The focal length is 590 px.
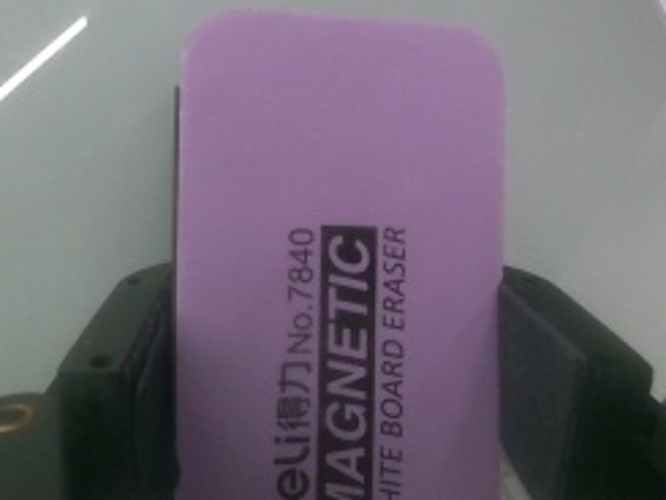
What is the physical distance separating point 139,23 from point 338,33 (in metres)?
0.05

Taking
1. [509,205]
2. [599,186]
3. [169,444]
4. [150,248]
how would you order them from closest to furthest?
1. [169,444]
2. [150,248]
3. [509,205]
4. [599,186]

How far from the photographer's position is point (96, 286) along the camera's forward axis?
0.09 meters

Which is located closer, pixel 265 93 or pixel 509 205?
pixel 265 93

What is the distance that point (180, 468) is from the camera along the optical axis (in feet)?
0.27

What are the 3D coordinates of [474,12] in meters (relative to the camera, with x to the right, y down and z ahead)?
(0.035, -0.061, 0.157)

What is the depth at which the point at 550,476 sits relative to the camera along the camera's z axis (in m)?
0.08

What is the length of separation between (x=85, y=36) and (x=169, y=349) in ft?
0.20

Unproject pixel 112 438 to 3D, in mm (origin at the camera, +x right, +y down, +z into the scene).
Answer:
(-26, 22, 67)

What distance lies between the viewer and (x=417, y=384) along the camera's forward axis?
0.291ft

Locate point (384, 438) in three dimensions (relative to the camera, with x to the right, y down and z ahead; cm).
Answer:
(0.7, 2.8, 8.7)

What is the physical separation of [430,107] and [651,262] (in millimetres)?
136

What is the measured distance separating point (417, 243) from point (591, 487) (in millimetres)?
39

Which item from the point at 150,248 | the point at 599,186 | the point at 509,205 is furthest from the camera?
the point at 599,186

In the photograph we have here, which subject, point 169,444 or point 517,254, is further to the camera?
point 517,254

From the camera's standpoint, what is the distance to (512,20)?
164 mm

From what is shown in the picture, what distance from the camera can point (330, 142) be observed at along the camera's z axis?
0.09 m

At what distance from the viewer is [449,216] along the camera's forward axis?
0.300ft

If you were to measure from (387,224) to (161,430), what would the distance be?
0.04 m

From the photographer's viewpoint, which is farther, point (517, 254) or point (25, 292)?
point (517, 254)

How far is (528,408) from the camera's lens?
0.08m

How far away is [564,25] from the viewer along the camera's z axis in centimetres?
17.6
